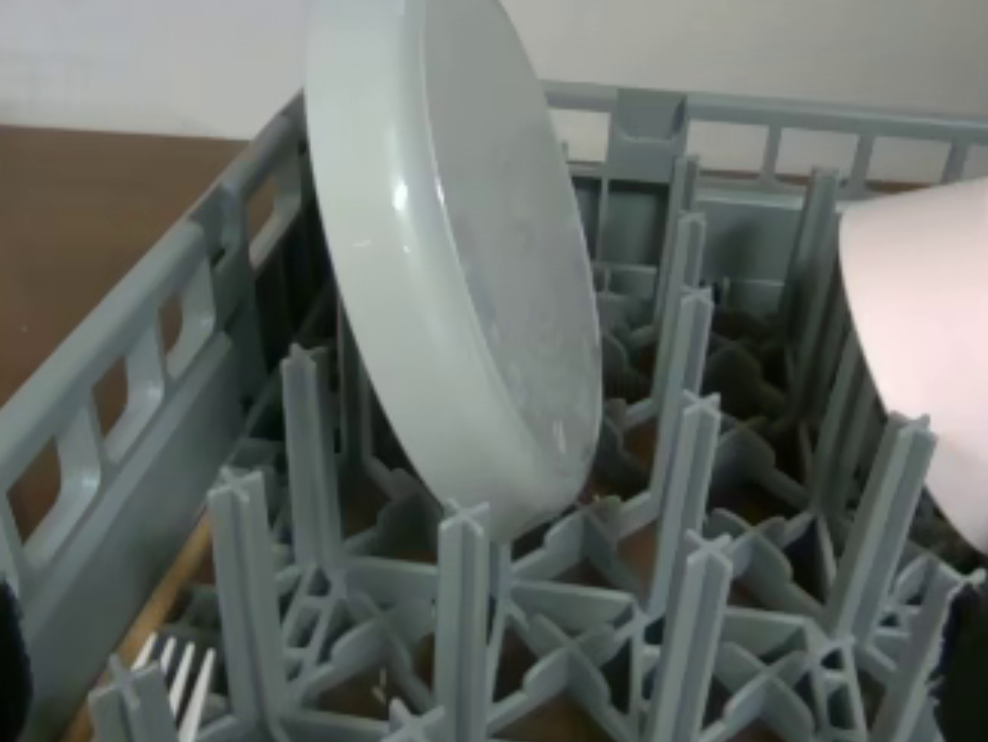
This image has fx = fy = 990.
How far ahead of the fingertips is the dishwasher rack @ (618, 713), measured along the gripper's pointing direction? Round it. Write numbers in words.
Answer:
twelve centimetres
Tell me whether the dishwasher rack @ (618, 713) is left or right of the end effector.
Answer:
right
